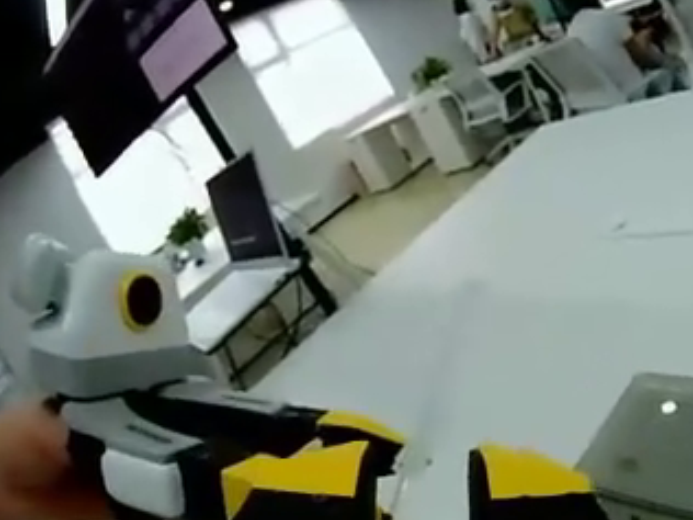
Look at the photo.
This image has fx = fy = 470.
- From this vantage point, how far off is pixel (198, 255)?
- Approx. 3.13 meters
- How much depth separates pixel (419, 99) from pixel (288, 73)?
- Approx. 1.28 meters
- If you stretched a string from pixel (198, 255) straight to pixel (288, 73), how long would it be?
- Approx. 3.13 meters
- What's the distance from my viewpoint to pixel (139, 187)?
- Approx. 4.60 meters
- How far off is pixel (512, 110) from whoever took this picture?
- Approx. 3.44 meters
